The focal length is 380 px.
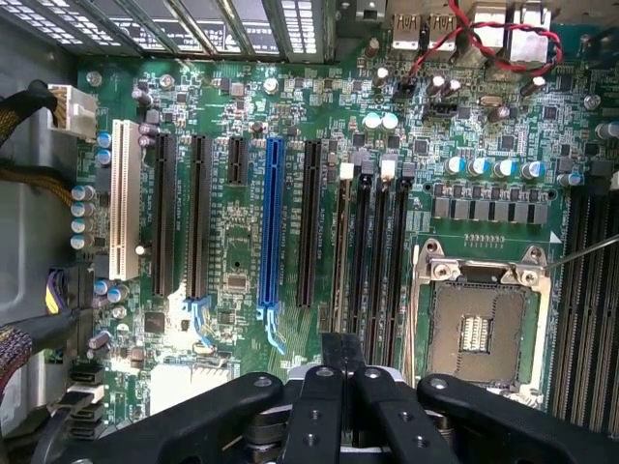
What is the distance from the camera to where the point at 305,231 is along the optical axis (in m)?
0.204

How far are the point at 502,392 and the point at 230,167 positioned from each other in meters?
0.194

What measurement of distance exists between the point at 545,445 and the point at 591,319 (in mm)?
163

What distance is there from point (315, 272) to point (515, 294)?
4.30 inches

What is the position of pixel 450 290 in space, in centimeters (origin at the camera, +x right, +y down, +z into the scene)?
(7.7, 2.9, 20.7)

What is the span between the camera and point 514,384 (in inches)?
8.24

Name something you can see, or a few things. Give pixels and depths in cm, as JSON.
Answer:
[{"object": "motherboard", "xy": [232, 262], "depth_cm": 21.4}, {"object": "blue socket", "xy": [271, 221], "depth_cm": 20.3}, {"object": "ram", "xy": [339, 251], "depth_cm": 20.7}, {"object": "square silver processor socket", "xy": [480, 319], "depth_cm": 20.8}]

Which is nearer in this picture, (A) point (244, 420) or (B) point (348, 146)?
(A) point (244, 420)

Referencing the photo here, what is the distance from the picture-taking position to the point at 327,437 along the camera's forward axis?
7.8cm

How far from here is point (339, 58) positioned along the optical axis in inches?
8.00

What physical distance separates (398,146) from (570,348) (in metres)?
0.145

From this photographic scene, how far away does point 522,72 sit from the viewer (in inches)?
7.47

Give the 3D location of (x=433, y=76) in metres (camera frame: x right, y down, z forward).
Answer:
(0.066, -0.084, 0.200)

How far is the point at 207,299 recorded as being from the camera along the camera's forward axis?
213 millimetres

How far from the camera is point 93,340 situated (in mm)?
210

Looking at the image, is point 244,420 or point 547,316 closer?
point 244,420

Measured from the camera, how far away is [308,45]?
0.182 m

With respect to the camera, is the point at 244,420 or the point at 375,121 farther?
the point at 375,121
